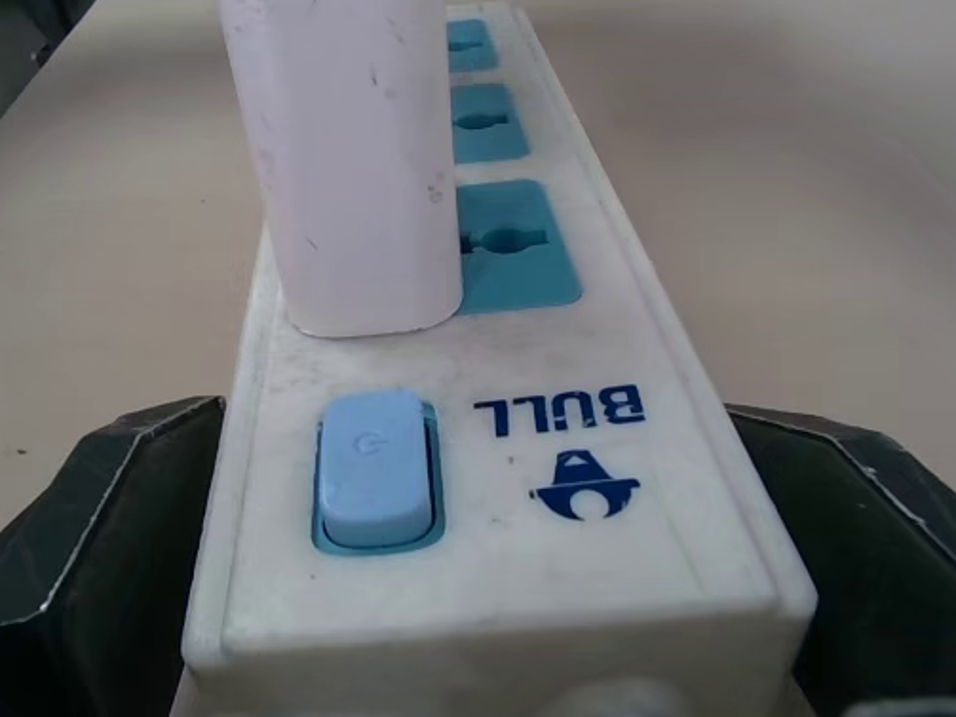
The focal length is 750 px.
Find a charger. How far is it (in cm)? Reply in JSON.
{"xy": [346, 124], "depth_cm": 7.2}
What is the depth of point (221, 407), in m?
0.096
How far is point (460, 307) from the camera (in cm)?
9.1
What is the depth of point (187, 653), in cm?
6.1
